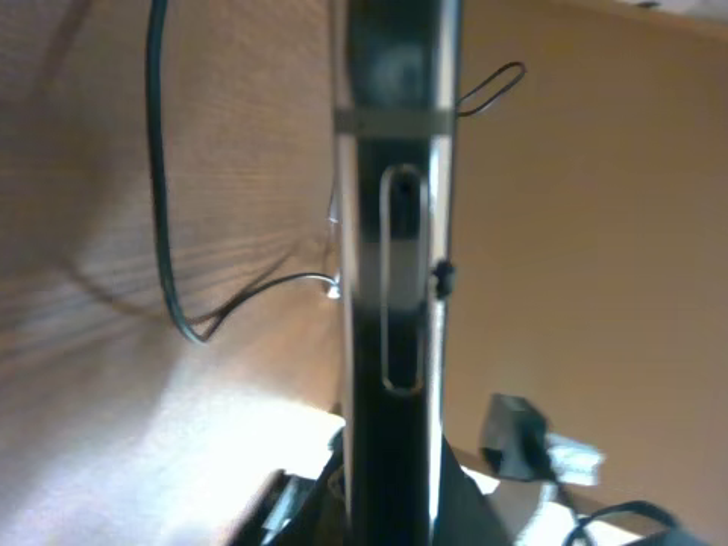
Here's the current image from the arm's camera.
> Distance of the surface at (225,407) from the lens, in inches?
14.6in.
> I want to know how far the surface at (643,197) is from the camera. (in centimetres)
79.5cm.
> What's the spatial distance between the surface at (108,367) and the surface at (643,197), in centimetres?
83.6cm.
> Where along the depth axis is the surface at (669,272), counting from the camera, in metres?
0.805m.
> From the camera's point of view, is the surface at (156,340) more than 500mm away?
No.
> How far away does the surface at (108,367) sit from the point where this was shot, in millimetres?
221mm.
